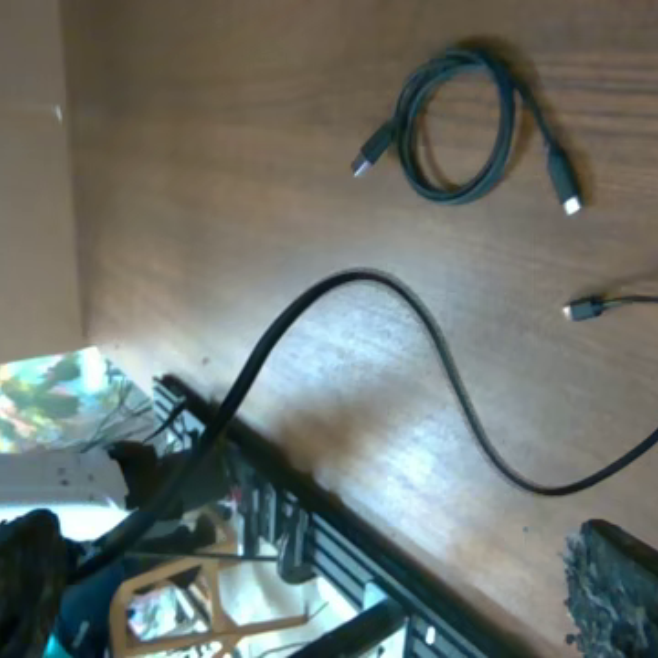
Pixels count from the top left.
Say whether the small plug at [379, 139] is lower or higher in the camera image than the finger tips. Higher.
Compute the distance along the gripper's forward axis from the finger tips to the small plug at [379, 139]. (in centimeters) 33.7 centimeters.
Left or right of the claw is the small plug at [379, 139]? Right.
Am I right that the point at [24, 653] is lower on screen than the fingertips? Yes.
